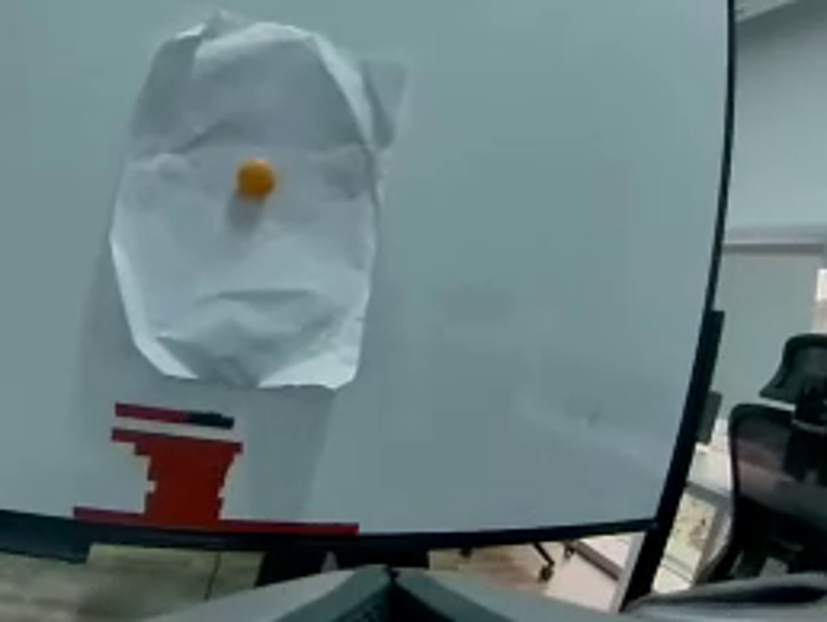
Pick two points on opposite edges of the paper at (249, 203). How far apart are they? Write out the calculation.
Physical size ≈ 20.7 cm
Edge pixels: (119, 183), (375, 224)
Apparent size = √((375 - 119)² + (224 - 183)²) = 259 px
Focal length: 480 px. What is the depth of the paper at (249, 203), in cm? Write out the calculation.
Distance from the camera = focal length × physical size / apparent size = 480 × 20.7 / 259 = 38.4 cm
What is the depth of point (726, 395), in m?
2.08
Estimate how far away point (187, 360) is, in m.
0.35
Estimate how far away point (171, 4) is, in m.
0.32
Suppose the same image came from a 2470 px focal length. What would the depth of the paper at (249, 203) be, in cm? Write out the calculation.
Distance from the camera = focal length × physical size / apparent size = 2470 × 20.7 / 259 = 197.4 cm
